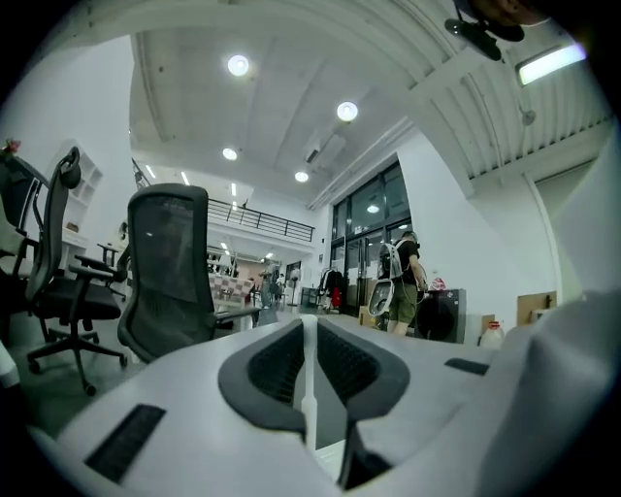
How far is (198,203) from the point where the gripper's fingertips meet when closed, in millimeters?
376

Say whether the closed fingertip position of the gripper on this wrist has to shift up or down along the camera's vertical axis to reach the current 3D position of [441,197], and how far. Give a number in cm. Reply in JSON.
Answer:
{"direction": "up", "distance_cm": 103.5}

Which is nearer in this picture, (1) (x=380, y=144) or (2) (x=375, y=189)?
(1) (x=380, y=144)

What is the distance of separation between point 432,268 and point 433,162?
7.440ft

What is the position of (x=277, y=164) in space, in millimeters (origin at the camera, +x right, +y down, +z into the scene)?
(-1350, -3546, 5619)

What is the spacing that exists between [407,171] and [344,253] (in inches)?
125.90

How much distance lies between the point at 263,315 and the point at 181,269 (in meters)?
3.163

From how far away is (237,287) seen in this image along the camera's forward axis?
1.616 m

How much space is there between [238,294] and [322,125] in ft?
17.233

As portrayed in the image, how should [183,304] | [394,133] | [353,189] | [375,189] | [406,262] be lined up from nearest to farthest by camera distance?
[183,304]
[406,262]
[394,133]
[375,189]
[353,189]

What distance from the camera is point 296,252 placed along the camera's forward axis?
6.867 metres

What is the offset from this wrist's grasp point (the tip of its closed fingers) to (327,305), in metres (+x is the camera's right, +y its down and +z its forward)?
(0.563, 1.814, 4.504)

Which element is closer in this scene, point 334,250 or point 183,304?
point 183,304

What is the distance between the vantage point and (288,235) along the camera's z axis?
648.9 cm

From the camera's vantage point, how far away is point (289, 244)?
6235 mm

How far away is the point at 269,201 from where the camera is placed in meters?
6.395

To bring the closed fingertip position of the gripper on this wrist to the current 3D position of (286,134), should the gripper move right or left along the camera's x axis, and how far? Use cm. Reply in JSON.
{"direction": "left", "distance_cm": 82.3}

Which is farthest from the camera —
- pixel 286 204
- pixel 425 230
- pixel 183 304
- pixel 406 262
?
pixel 286 204

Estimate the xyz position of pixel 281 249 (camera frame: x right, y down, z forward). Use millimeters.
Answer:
(-1281, 66, 6581)

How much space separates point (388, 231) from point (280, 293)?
13.013 feet

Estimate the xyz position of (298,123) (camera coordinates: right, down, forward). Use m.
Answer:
(-0.383, -4.100, 3.954)

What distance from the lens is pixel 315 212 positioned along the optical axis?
730.9 centimetres

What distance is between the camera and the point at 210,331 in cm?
34.1

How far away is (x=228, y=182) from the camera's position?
5595 millimetres

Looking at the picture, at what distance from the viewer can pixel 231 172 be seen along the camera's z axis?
17.565 feet

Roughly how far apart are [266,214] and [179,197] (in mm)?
6221
